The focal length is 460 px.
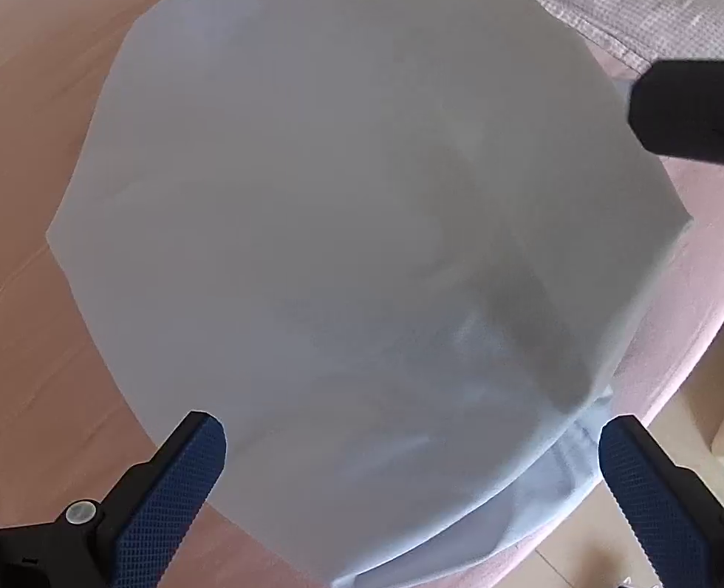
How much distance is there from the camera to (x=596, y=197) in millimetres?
107

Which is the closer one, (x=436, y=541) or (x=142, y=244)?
(x=436, y=541)

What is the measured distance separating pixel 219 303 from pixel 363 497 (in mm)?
80

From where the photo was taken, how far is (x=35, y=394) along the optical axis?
0.24 m

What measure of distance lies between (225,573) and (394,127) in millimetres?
219

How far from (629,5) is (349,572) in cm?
42.4

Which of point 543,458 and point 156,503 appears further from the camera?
point 543,458

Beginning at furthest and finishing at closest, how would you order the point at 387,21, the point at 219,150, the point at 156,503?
the point at 219,150 > the point at 387,21 > the point at 156,503

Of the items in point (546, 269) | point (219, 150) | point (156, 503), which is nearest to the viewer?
point (156, 503)

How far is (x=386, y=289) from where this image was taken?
0.419 ft

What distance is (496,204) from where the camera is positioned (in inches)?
4.62

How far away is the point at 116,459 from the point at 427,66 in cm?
24.9

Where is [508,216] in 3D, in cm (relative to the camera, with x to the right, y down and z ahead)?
(3.9, -2.1, 11.6)

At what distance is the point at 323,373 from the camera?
0.14 meters

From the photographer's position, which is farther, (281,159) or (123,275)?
(123,275)

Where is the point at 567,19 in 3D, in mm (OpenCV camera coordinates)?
(174, -242, 316)

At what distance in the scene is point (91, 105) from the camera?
340 mm

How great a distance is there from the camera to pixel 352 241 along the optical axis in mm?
133

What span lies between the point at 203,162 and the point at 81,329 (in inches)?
6.77

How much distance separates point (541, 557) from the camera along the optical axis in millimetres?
534

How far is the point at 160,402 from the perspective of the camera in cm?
16.9

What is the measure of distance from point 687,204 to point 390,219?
23.3 cm

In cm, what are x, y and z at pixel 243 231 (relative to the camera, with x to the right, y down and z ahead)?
(-4.0, -2.1, 14.9)
